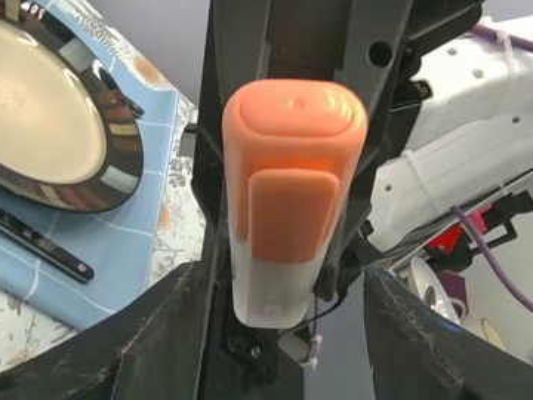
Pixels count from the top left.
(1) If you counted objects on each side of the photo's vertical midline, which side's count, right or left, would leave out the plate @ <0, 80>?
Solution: right
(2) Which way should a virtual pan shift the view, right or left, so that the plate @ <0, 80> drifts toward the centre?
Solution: left
